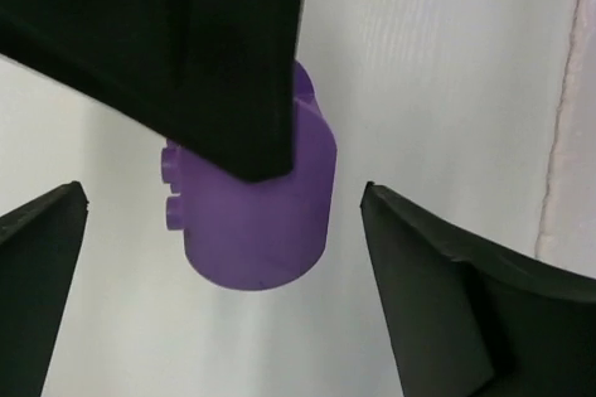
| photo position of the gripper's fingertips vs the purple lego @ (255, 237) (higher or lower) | higher |
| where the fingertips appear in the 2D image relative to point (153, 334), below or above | above |
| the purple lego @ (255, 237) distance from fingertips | 25 millimetres |
